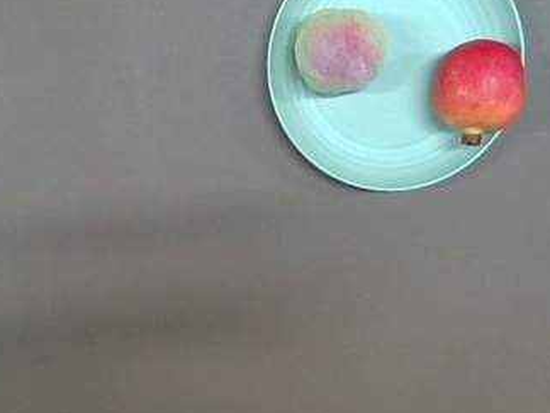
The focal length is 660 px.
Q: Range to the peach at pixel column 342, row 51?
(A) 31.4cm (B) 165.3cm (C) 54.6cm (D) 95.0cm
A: (C) 54.6cm
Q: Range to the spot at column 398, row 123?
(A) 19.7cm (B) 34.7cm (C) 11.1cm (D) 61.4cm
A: (D) 61.4cm
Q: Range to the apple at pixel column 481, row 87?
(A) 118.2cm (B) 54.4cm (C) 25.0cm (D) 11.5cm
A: (B) 54.4cm
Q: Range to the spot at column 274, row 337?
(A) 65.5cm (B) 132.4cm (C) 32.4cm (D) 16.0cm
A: (A) 65.5cm
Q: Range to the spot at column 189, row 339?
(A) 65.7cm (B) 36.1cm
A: (A) 65.7cm
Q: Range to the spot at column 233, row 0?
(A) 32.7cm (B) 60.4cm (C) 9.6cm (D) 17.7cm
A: (B) 60.4cm
